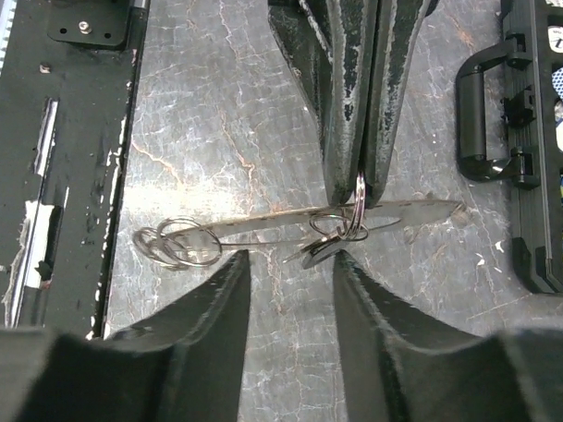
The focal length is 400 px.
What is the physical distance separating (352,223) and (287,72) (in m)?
0.322

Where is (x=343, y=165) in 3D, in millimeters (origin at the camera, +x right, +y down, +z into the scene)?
(16, -11, 101)

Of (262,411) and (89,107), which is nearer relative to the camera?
(262,411)

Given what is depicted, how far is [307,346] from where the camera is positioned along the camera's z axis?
0.337 meters

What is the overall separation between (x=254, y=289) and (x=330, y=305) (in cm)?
6.7

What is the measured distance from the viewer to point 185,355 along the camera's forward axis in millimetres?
61

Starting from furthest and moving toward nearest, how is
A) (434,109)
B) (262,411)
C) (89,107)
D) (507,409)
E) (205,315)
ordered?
(434,109), (89,107), (262,411), (205,315), (507,409)

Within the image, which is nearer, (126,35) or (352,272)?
(352,272)

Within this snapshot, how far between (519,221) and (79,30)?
44.2cm

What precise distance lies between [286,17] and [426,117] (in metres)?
0.300

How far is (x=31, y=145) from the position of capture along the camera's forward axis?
14.02 inches

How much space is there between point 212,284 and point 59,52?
0.369m

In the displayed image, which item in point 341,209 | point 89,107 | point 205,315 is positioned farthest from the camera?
point 89,107

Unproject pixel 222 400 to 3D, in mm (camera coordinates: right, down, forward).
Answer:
(-13, 43, 90)

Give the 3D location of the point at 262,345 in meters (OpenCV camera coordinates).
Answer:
(-0.016, 0.113, 0.334)

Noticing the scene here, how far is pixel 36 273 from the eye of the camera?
33.3 cm

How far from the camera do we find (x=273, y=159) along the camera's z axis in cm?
37.4

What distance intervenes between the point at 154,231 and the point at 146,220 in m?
0.012

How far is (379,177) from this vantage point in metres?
0.102

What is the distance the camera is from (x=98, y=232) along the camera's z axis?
1.135 feet

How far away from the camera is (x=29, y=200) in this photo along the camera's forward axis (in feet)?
1.131

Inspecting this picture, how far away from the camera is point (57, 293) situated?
33.1 centimetres

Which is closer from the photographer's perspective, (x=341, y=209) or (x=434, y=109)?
(x=341, y=209)
